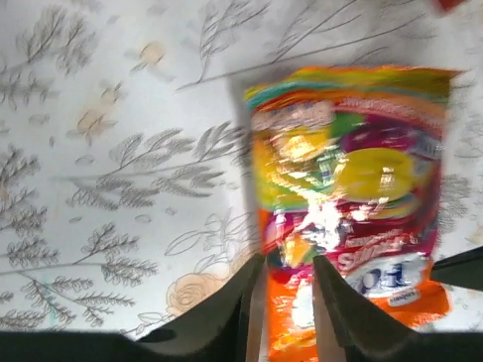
State the lateral offset of the orange packet located at (295,329) with respect to the gripper tips. Give it in m. Number only. Use signs: + is right.

+0.003

Forward gap along the approach axis between gripper tips and the orange packet located at (295,329)? Give it in m. Number only.

0.011

